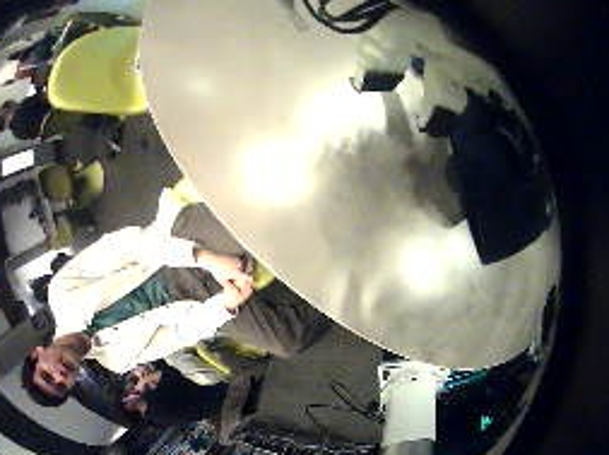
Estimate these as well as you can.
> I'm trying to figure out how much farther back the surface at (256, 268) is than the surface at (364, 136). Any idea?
460 mm.
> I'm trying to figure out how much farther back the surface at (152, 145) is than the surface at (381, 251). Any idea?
904 mm.
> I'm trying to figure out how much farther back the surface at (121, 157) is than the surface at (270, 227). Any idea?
981 mm.
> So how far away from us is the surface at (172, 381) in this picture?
678 mm.
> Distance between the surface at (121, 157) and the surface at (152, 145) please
596 mm.
